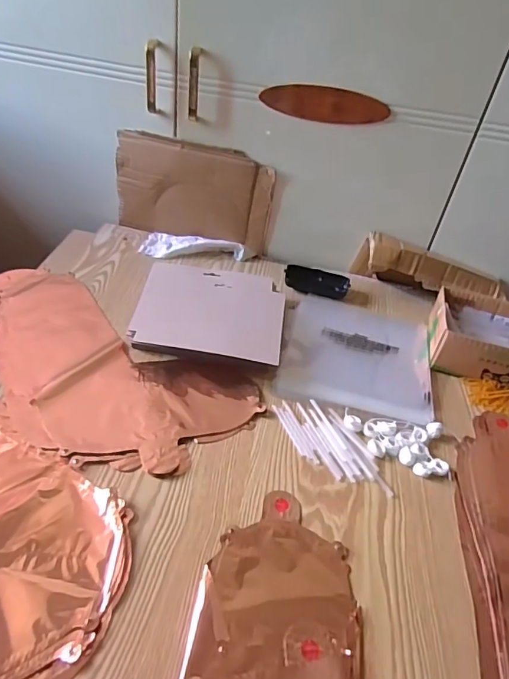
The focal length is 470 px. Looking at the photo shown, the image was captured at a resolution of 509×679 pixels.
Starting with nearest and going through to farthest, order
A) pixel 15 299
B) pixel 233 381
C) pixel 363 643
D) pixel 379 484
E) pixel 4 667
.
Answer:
pixel 4 667 < pixel 363 643 < pixel 379 484 < pixel 233 381 < pixel 15 299

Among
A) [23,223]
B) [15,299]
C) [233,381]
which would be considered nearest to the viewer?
[233,381]

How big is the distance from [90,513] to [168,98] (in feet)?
2.071

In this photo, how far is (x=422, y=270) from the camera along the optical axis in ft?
2.635

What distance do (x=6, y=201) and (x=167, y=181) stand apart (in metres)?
0.512

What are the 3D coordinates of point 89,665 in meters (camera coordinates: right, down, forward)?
(-0.132, 0.260, 0.374)

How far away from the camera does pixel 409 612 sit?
1.446ft

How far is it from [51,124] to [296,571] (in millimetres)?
1081

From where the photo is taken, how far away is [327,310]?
769mm

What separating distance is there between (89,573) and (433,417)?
1.455ft

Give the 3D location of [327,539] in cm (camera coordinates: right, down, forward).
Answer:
(7.3, 20.2, 48.0)

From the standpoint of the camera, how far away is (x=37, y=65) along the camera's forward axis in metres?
0.975

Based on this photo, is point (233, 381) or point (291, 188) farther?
point (291, 188)

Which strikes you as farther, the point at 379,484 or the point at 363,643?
the point at 379,484

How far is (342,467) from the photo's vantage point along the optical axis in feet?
1.790

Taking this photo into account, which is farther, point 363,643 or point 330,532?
point 330,532

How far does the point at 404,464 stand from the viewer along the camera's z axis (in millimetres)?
559

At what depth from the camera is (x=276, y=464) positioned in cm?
53.9

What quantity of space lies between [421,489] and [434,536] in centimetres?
5.4

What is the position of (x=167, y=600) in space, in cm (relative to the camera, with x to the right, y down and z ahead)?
(-7.8, 23.2, 41.7)

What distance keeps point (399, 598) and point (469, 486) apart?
166 mm

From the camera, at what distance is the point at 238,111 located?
2.415ft

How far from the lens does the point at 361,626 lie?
1.389 feet
